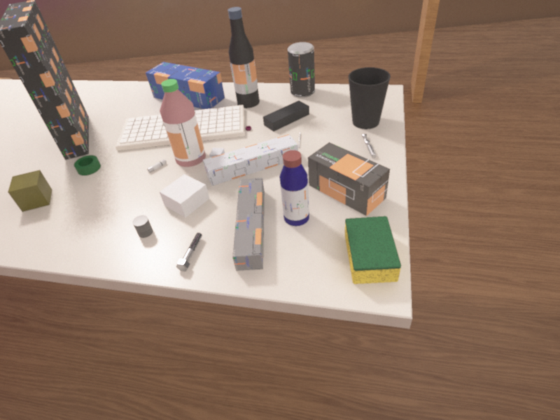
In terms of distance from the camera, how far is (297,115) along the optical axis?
96.2 cm

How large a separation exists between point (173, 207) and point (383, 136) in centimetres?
47.9

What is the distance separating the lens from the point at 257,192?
0.731 metres

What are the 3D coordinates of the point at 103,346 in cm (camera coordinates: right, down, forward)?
(-57.8, 44.8, 130.6)

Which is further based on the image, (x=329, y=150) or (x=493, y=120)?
(x=493, y=120)

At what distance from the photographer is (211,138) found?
933mm

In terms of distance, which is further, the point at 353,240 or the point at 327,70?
the point at 327,70

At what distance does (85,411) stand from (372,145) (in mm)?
1094

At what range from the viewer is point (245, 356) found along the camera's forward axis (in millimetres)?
1241

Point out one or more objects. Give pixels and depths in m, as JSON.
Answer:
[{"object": "sponge", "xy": [372, 250], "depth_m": 0.604}, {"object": "box", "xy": [189, 83], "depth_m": 1.014}]

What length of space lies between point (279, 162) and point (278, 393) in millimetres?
701

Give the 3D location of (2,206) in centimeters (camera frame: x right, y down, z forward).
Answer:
(-57.1, -0.8, 82.2)

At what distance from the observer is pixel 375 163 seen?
709 mm

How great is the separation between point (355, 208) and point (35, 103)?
689 mm

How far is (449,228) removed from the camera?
61.25 inches

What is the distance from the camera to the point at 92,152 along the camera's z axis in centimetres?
94.3

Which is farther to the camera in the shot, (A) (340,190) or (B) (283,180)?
(A) (340,190)

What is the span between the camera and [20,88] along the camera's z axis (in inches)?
49.00
